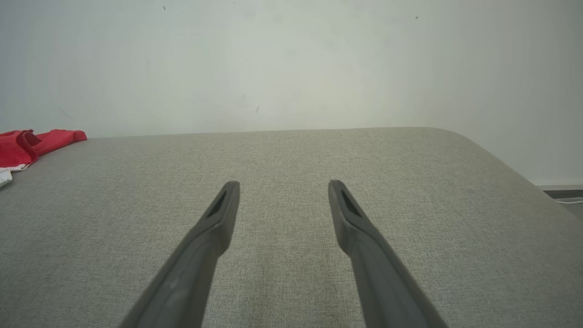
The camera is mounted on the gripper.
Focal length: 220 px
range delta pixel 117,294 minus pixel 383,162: -6.0 inches
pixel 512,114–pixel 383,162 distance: 21.9 inches
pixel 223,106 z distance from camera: 23.9 inches
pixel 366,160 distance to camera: 13.3 inches
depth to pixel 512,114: 23.4 inches
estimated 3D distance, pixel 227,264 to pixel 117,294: 3.7 inches
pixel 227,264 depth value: 7.9 inches
